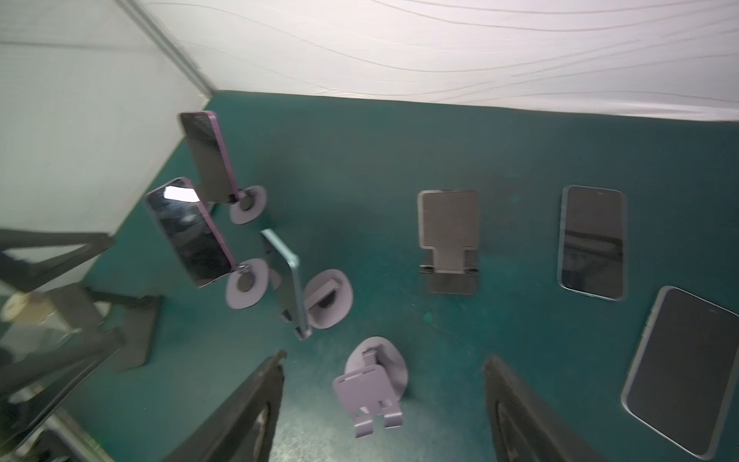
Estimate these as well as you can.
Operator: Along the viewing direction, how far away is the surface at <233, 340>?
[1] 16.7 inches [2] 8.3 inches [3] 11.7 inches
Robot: [1] 16.7 inches
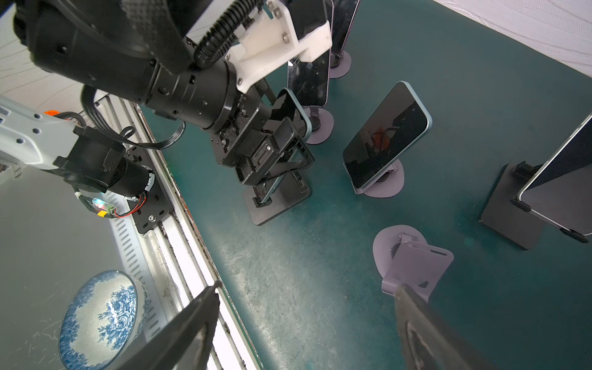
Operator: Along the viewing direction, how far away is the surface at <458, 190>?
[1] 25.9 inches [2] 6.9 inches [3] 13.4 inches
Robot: [3] 13.4 inches
